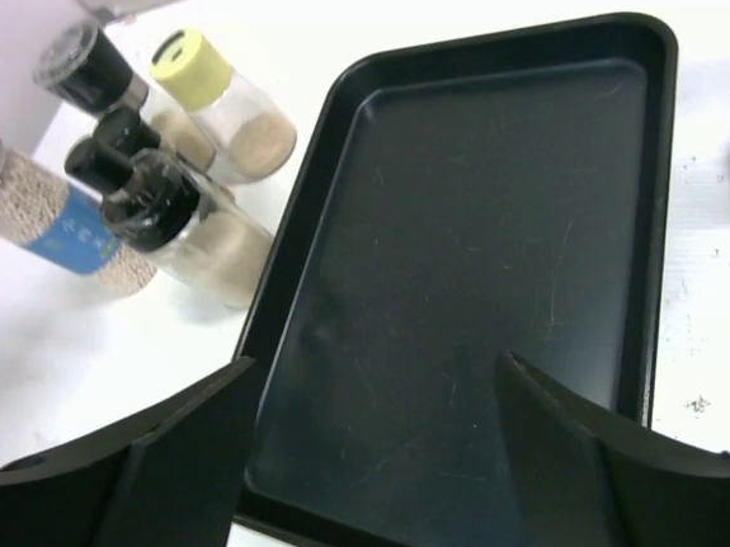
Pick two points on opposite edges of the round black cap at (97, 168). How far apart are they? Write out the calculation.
Actual size ≈ 2.3 cm
Opposite edges: (88, 185), (110, 147)
Apparent size = √((110 - 88)² + (185 - 147)²) = 44 px
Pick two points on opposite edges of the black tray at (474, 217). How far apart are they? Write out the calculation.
Actual size ≈ 23.6 cm
Opposite edges: (265, 281), (657, 315)
Apparent size = √((657 - 265)² + (315 - 281)²) = 393 px
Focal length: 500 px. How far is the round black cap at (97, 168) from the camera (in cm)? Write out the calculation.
Depth = focal length × actual size / apparent size = 500 × 2.3 / 44 = 26.1 cm
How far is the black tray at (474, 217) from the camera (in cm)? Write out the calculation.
Depth = focal length × actual size / apparent size = 500 × 23.6 / 393 = 30.0 cm
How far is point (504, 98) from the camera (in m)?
0.347
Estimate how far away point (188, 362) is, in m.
0.369
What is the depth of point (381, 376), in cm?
30.0
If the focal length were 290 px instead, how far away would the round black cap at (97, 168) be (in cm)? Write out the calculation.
Depth = focal length × actual size / apparent size = 290 × 2.3 / 44 = 15.2 cm
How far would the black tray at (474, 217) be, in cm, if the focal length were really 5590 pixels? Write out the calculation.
Depth = focal length × actual size / apparent size = 5590 × 23.6 / 393 = 335.7 cm
